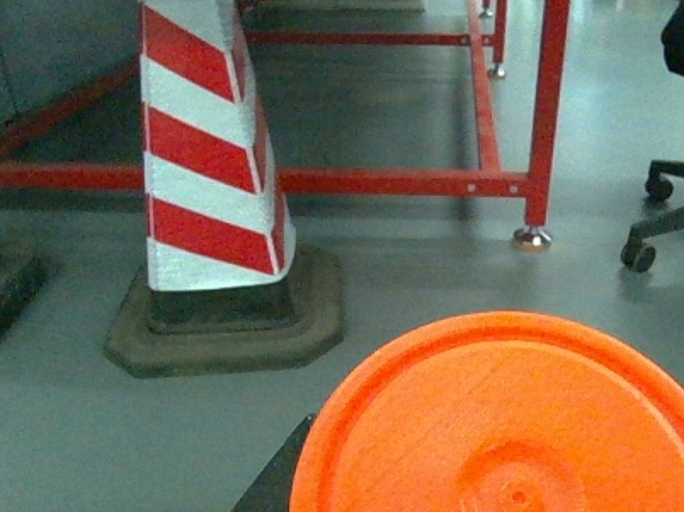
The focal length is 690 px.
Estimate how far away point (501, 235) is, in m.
1.418
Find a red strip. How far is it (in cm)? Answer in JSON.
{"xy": [172, 46], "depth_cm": 89.1}
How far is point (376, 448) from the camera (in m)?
0.068
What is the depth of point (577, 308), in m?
1.182
